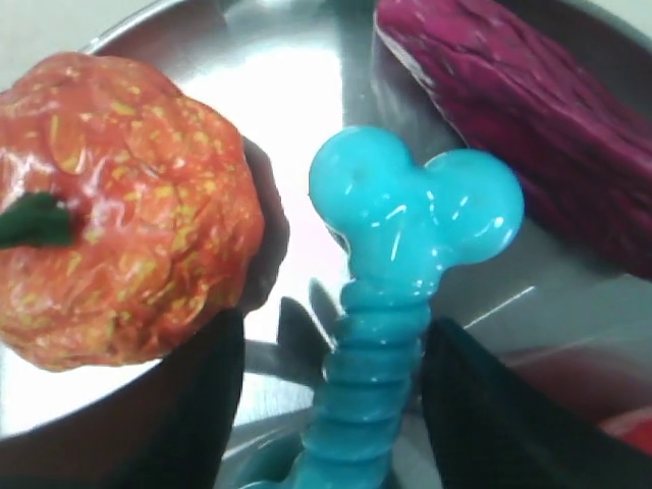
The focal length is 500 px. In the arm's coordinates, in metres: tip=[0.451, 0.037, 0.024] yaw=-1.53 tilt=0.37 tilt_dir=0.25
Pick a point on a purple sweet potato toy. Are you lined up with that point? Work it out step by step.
Purple sweet potato toy: at (530, 132)
Where the gripper would land: (332, 356)
Gap right in the image ≈ 0.048 m
Gap up in the image ≈ 0.058 m
Image right, in the arm's axes = (cos(yaw), sin(yaw)) = (cos(-1.53), sin(-1.53)) = (0.041, -0.999)
Image up, in the arm's axes = (-sin(yaw), cos(yaw)) = (0.999, 0.041)
Move = gap right * image right + gap up * image up = 0.048 * (0.041, -0.999) + 0.058 * (0.999, 0.041) = (0.060, -0.046) m
Goal = tip + move = (0.451, 0.037) + (0.060, -0.046) = (0.511, -0.009) m
Length of the move = sqrt(0.060^2 + (-0.046)^2) = 0.076 m
Lined up (within 0.02 m)? 0.076 >= 0.02, so no
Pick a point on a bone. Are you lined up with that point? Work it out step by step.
Bone: at (383, 345)
Where the gripper would land: (332, 356)
Gap right in the image ≈ 0.013 m
Gap up in the image ≈ 0.003 m
Image right, in the arm's axes = (cos(yaw), sin(yaw)) = (cos(-1.53), sin(-1.53)) = (0.041, -0.999)
Image up, in the arm's axes = (-sin(yaw), cos(yaw)) = (0.999, 0.041)
Move = gap right * image right + gap up * image up = 0.013 * (0.041, -0.999) + 0.003 * (0.999, 0.041) = (0.004, -0.013) m
Goal = tip + move = (0.451, 0.037) + (0.004, -0.013) = (0.455, 0.024) m
Length of the move = sqrt(0.004^2 + (-0.013)^2) = 0.014 m
Lined up (within 0.02 m)? 0.014 < 0.02, so yes
